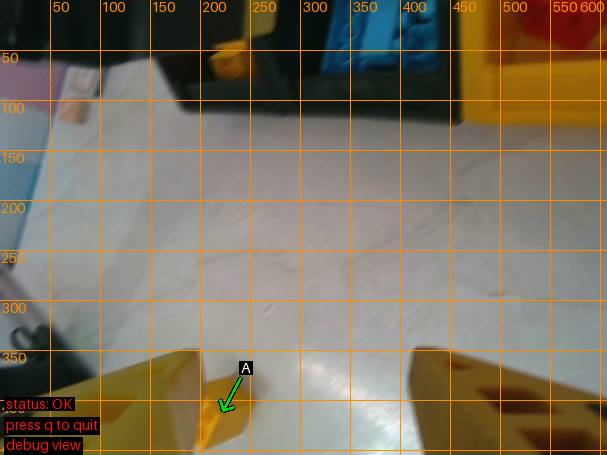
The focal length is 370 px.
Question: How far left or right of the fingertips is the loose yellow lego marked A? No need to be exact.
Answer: left by 5 centimeters

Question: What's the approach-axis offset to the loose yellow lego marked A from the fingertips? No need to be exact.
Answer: approx. 11 centimeters

